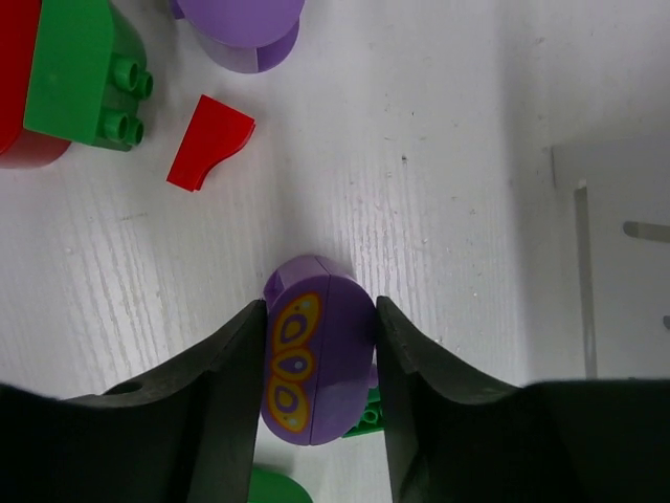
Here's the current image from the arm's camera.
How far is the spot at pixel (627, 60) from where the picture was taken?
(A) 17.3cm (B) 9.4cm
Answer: (A)
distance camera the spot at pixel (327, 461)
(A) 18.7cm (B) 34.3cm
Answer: (A)
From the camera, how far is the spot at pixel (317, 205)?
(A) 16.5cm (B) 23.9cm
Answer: (A)
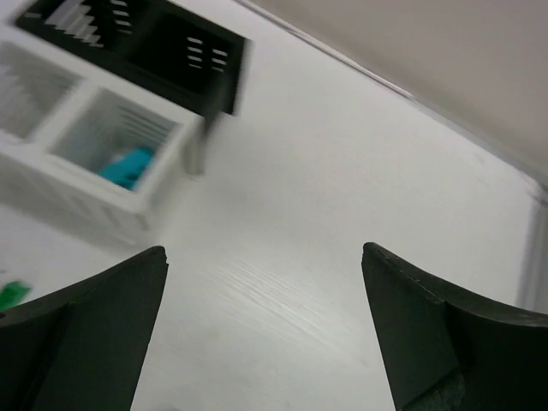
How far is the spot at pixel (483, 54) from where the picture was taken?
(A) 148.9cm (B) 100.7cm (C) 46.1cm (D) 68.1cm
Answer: (C)
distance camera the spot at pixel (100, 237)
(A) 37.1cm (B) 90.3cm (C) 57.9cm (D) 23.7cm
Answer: (A)
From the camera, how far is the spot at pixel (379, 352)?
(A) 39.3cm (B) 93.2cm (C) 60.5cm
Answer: (A)
